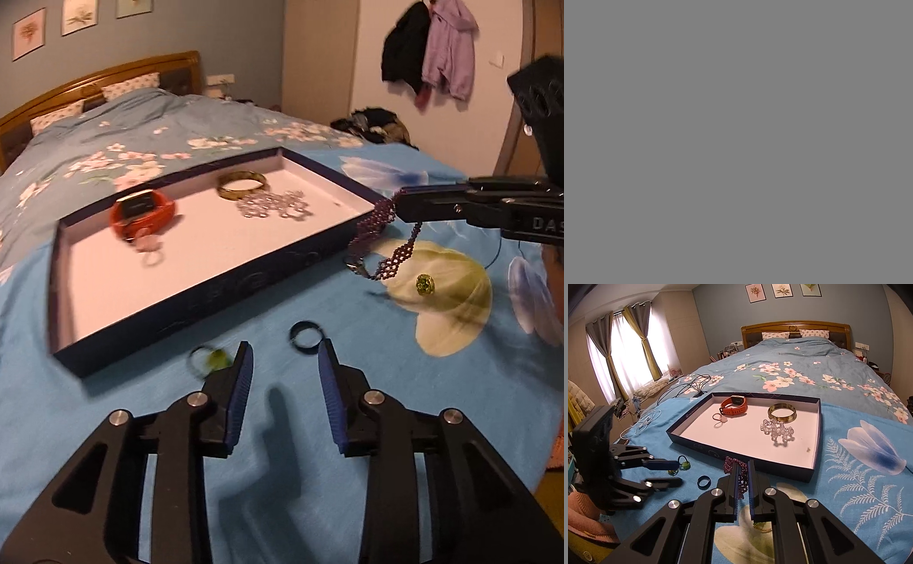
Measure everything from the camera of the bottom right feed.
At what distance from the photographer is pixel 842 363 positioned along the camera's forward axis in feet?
2.747

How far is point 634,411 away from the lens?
1636 mm

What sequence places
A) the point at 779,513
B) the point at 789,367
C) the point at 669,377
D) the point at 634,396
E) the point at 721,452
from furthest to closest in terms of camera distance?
the point at 669,377 → the point at 634,396 → the point at 789,367 → the point at 721,452 → the point at 779,513

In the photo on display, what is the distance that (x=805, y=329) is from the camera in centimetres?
151.0

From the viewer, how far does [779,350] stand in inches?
48.19

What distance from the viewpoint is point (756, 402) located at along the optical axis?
13.39 inches

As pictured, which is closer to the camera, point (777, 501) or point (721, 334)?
point (777, 501)

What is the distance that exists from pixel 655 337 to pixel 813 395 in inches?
112.14

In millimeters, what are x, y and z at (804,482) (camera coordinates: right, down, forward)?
(85, 77, 158)

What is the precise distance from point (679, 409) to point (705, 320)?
2.863 m

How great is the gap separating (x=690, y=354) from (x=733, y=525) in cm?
286.6

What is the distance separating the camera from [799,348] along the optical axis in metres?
1.361

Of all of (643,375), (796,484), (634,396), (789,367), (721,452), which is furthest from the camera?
(643,375)

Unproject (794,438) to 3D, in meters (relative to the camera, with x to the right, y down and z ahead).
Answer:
(0.095, 0.024, 0.227)

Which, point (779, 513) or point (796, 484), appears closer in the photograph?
point (779, 513)

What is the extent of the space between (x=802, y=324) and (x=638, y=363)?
9.120 feet

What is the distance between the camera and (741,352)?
1.563 metres

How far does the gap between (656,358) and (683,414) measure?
2.522 m

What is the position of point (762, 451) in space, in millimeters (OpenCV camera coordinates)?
(35, 45, 220)

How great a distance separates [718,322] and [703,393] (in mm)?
2329

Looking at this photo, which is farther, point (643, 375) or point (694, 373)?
point (643, 375)

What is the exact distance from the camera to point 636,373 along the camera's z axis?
5.987 feet

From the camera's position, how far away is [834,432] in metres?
0.211
